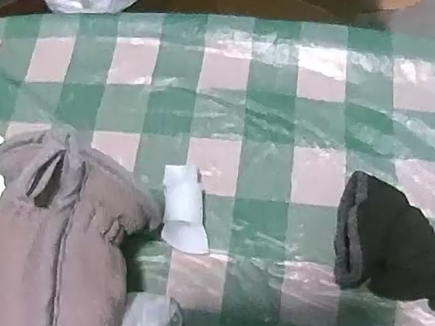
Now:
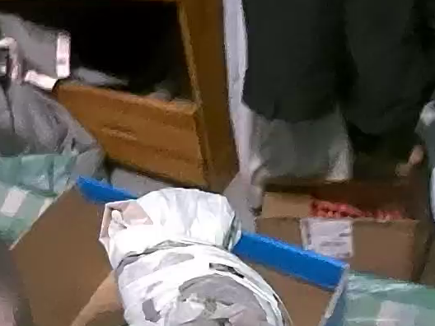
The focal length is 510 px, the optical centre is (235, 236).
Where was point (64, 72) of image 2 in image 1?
out of view
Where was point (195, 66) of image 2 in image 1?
out of view
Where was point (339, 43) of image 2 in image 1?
out of view
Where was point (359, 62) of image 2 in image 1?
out of view
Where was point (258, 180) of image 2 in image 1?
out of view
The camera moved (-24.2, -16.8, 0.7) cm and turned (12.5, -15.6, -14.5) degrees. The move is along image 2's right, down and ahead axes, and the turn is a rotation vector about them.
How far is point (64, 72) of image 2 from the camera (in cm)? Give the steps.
Match in image 1: out of view, so can't triangulate
Depth by eye ≈ 95.5 cm
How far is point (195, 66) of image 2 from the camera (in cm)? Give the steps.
Match in image 1: out of view, so can't triangulate
Depth by eye ≈ 78.9 cm
